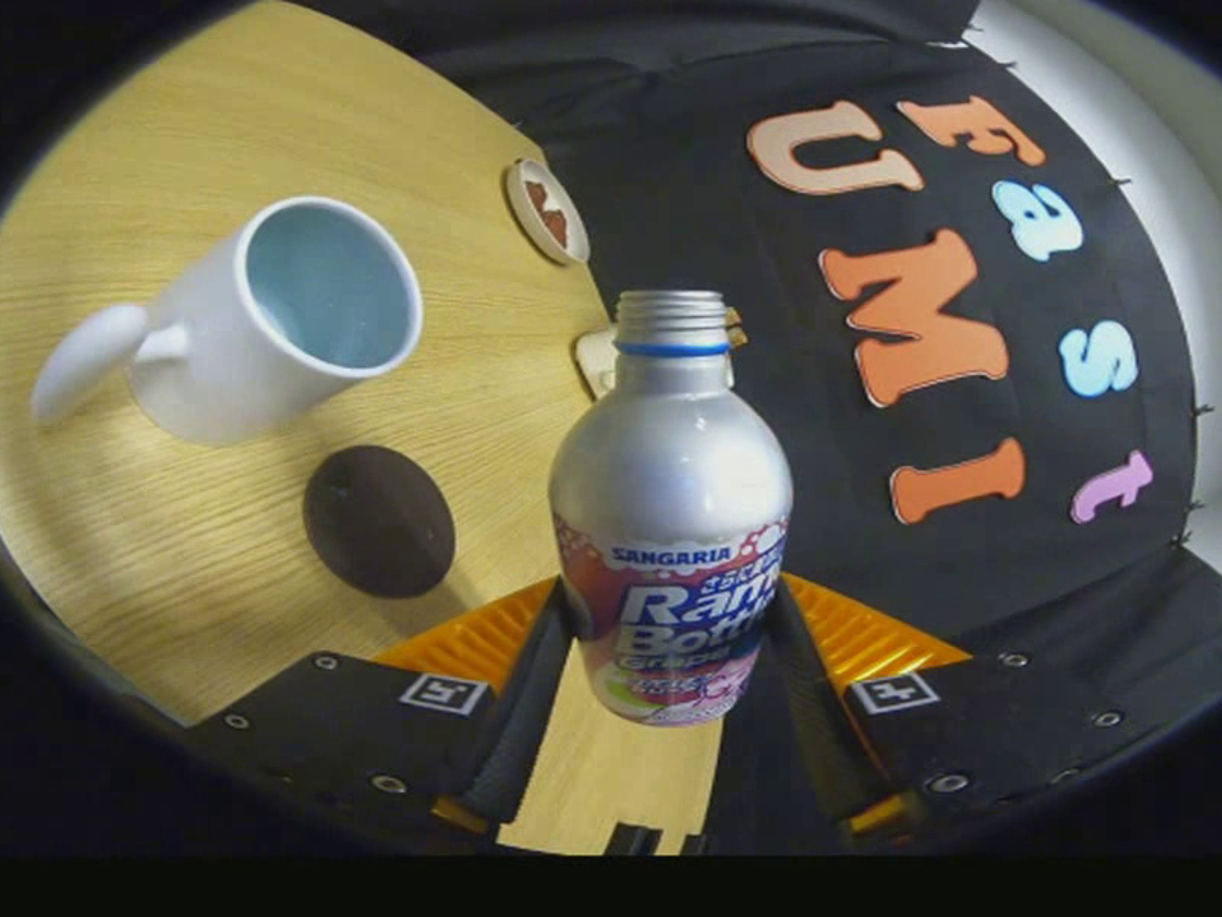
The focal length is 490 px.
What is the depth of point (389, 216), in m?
0.34
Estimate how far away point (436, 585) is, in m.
0.25
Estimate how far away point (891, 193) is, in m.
0.83
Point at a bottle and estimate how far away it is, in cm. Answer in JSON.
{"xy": [668, 469], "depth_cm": 10.8}
